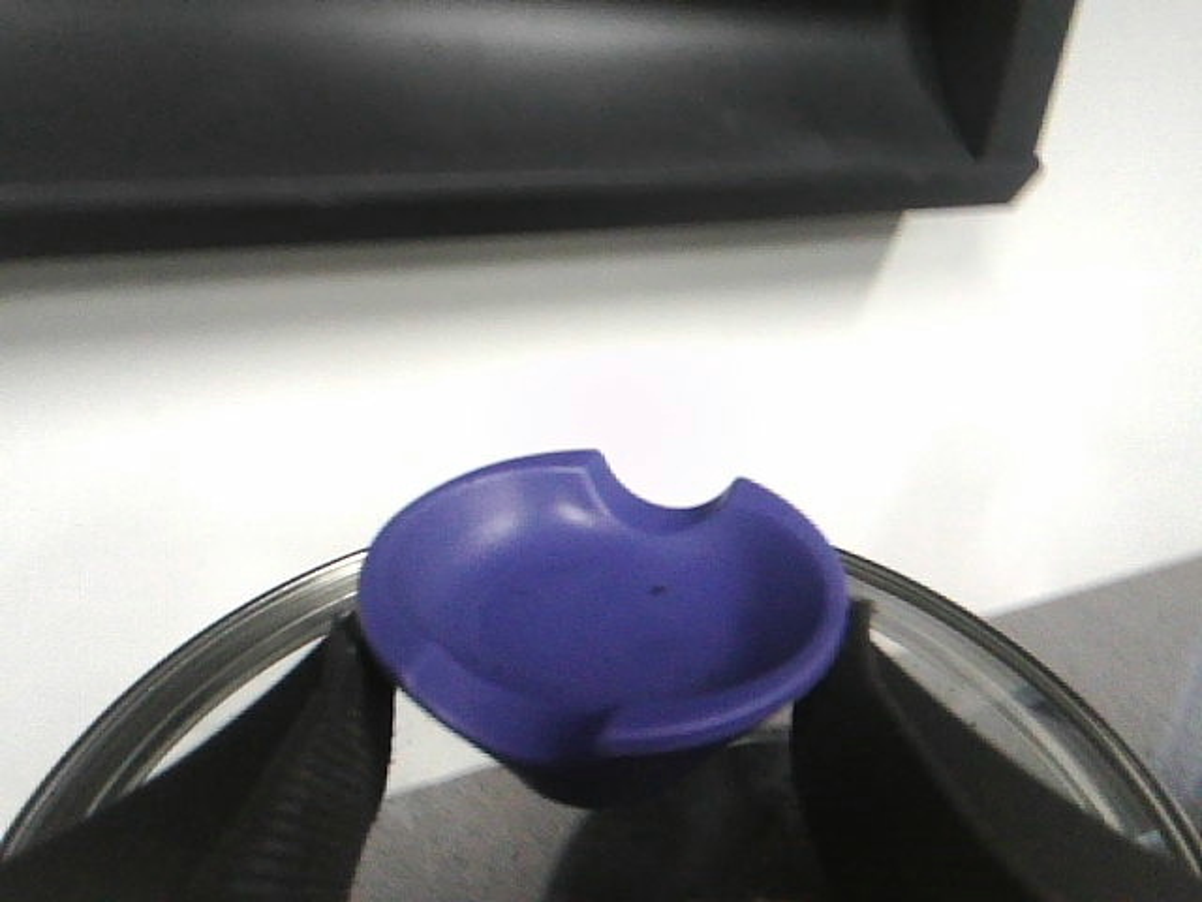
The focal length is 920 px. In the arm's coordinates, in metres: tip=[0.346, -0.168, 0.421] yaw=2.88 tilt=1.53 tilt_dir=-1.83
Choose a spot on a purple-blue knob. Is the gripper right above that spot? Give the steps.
Purple-blue knob: pixel (605, 630)
Going straight down, the gripper lands at: (598, 677)
Offset right in the picture ~ 0.001 m
Offset up in the picture ~ 0.003 m
Picture right, in the arm's axes = (cos(yaw), sin(yaw)) = (cos(2.88), sin(2.88)) = (-0.966, 0.259)
Picture up, in the arm's axes = (-sin(yaw), cos(yaw)) = (-0.259, -0.966)
Move = offset right * picture right + offset up * picture up = 0.001 * (-0.966, 0.259) + 0.003 * (-0.259, -0.966) = (-0.002, -0.003) m
Goal = tip + move = (0.346, -0.168) + (-0.002, -0.003) = (0.344, -0.171) m
Distance to move = sqrt((-0.002)**2 + (-0.003)**2) = 0.004 m
Lined up (within 0.02 m)? 0.004 < 0.02, so yes
